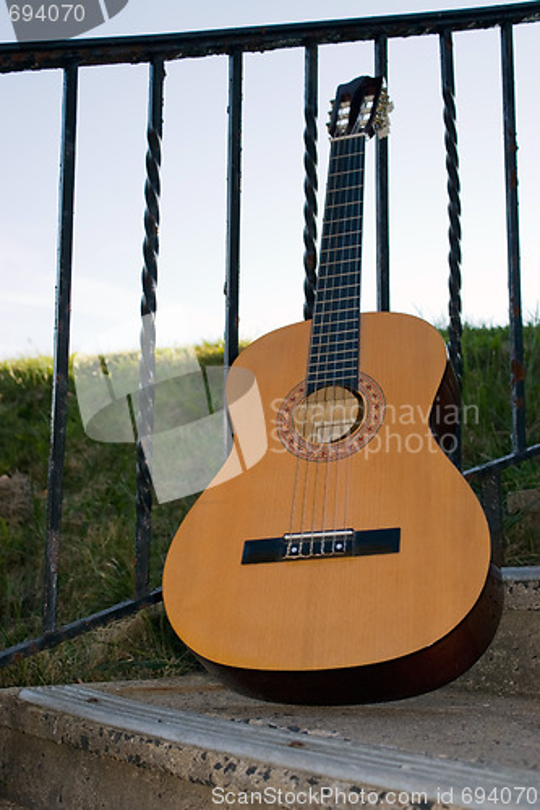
How broad is the classical guitar at x=339, y=494? Measure in feet. Digits only. 1.2
Width of the twisted metal bar at x=150, y=326 greater than 0.095 ft? (Y/N) N
Could you work out the distance between the guitar bridge at x=321, y=545 and the vertical metal bar at x=62, y=347? Measure in feet. Digits only. 1.8
How far off is the classical guitar at x=339, y=494 from the twisted metal bar at x=150, y=326? Measure in feet. Digits only. 1.6
Would you say the vertical metal bar at x=62, y=347 is wider than 0.1 ft? (Y/N) N
How long is the classical guitar at x=339, y=494 physically? Measure in feet. Digits only. 2.9
Which of these is bigger in the real scene: the guitar bridge or the twisted metal bar at x=150, y=326? twisted metal bar
Tell me how long the vertical metal bar at x=62, y=347 is, end to end. Measure in feet. Digits only. 2.9
